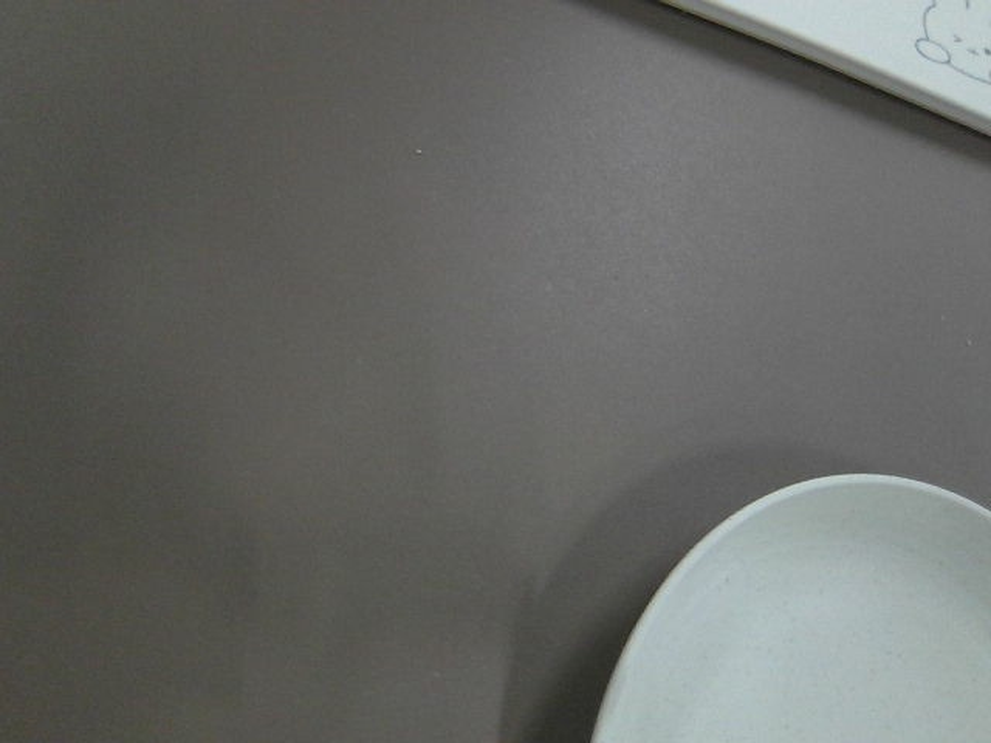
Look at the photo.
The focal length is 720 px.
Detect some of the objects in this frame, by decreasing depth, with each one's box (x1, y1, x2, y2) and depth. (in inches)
1. white board: [666, 0, 991, 135], 12.4 in
2. white bowl: [593, 475, 991, 743], 9.1 in

